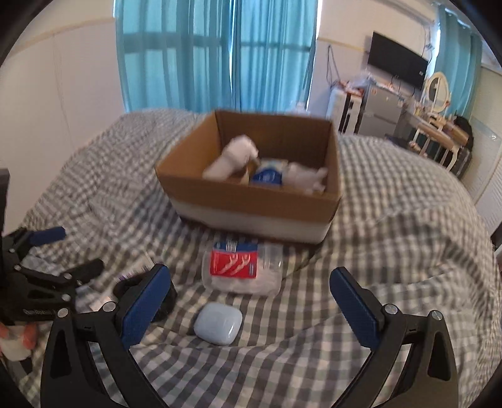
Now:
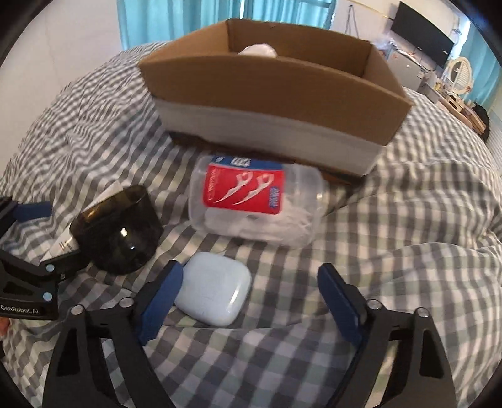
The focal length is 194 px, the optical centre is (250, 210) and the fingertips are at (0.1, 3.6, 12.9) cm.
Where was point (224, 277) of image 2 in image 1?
[226, 316]
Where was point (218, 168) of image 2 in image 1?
[218, 253]
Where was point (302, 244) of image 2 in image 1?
[274, 294]
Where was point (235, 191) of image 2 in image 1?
[229, 266]
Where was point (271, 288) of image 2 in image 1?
[255, 322]
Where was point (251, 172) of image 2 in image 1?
[237, 254]
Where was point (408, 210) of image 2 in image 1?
[353, 264]
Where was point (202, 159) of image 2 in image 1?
[205, 237]
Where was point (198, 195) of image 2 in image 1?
[206, 268]
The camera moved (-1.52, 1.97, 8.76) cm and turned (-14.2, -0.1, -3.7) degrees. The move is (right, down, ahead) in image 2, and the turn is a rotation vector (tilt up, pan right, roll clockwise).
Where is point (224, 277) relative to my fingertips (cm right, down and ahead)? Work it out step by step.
In image 1: (226, 316)
Lens distortion: too large to triangulate
Depth by eye ~ 12.2 cm
Right of the camera ~ -1.7 cm
Down from the camera ~ 4.4 cm
Offset = (right, down, depth) - fingertips = (-1.7, 4.4, 12.2) - (0.1, 3.6, 12.9) = (-1.8, 0.8, -0.7) cm
Would the fingertips close on that exact spot? yes
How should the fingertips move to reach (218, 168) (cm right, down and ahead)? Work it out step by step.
In image 1: (218, 253)
Lens distortion: too large to triangulate
Depth by eye ~ 12.5 cm
Right of the camera = (x - centre x) * depth / focal length = (218 - 250) * 12.5 / 194 = -2.1 cm
Down from the camera = (y - centre y) * depth / focal length = (168 - 210) * 12.5 / 194 = -2.7 cm
Offset = (right, down, depth) - fingertips = (-2.1, -2.7, 12.5) - (0.1, 3.6, 12.9) = (-2.2, -6.3, -0.4) cm
Would the fingertips close on that exact spot? no
